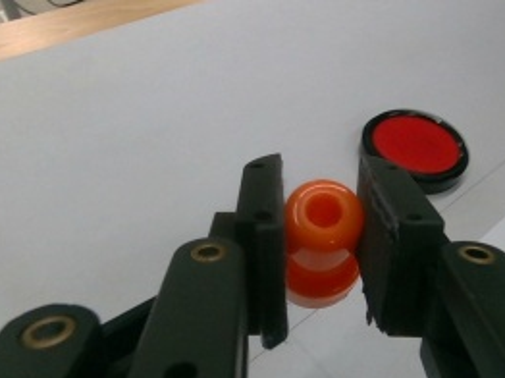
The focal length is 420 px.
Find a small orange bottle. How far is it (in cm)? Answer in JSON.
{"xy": [322, 207], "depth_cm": 10.7}
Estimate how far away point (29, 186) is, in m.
0.231
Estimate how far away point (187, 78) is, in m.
0.309
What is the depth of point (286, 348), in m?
0.187
